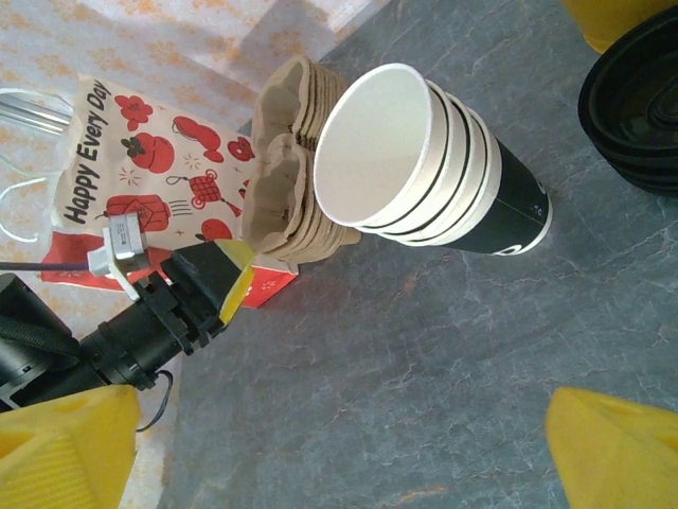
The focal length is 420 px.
From the viewpoint of this photo, the surface at (x=264, y=64) is 25.0 in away.
Measured from the camera, the surface at (x=148, y=193) is 17.0 in away.
Seen from the camera, the surface at (x=170, y=81) lies at a depth of 26.6 in.
Between the surface at (x=20, y=69) and the surface at (x=630, y=159), the one lying at greater depth is the surface at (x=20, y=69).
The 3D distance between the surface at (x=170, y=81) and the surface at (x=264, y=64) comes to 6.6 in.
